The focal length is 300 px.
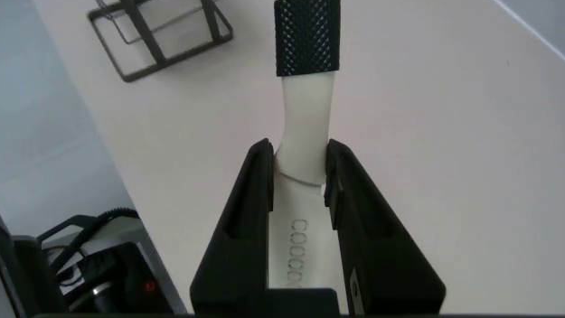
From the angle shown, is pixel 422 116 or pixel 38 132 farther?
pixel 38 132

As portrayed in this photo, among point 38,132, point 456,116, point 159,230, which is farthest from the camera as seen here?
point 38,132

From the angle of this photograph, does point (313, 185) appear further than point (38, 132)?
No

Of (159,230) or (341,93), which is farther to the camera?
(341,93)

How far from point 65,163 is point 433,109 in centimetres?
123.6

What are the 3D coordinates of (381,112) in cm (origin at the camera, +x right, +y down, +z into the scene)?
(11.6, -5.4, 34.6)

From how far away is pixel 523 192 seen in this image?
1.055 feet

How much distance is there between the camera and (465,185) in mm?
320

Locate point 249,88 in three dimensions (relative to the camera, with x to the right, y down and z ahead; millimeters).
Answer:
(-39, -84, 347)

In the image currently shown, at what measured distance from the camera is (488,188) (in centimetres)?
32.1

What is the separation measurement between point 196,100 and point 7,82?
4.457ft

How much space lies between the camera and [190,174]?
30.6cm

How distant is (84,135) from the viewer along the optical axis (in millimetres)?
1115

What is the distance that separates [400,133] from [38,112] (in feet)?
4.527

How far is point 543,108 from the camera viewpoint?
36.1 cm

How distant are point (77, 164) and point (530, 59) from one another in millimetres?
1305

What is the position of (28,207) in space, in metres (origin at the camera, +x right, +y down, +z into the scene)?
(-0.909, 0.173, 1.024)

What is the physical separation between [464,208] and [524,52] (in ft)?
0.811

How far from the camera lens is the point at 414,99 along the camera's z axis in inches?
13.96

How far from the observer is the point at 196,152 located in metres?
0.315

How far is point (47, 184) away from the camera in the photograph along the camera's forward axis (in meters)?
1.052

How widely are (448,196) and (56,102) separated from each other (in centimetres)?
140.3

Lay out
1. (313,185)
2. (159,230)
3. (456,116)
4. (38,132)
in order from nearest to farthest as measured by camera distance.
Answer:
1. (313,185)
2. (159,230)
3. (456,116)
4. (38,132)
